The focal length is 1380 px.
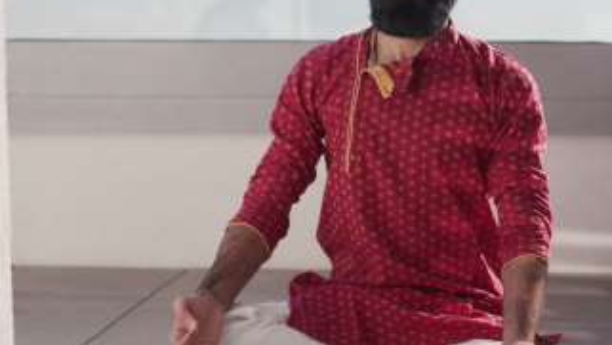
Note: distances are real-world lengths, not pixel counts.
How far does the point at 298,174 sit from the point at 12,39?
2.00 m

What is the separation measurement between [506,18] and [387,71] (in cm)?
162

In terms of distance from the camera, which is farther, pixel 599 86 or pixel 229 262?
pixel 599 86

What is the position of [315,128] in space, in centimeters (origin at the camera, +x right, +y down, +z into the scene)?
(2, -9, 292)

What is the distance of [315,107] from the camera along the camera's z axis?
2905 millimetres

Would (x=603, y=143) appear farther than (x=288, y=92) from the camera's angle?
Yes

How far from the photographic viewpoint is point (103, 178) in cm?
450

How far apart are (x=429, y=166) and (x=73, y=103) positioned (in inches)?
77.7

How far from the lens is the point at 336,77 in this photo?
2.87 m

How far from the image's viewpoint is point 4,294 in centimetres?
266

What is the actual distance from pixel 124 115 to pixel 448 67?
6.04 ft

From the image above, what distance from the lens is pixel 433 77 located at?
2812 mm

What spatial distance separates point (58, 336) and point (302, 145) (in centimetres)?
110

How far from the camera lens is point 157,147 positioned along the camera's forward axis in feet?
14.6

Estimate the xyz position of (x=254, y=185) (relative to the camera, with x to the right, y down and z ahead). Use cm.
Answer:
(-10, 3, 282)

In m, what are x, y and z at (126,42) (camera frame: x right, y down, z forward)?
(-0.58, -0.42, 4.46)

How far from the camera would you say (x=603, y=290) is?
4.09m

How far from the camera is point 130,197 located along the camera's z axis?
4501mm

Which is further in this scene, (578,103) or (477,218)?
(578,103)

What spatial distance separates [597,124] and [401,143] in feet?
5.21

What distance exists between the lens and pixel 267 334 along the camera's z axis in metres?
2.83
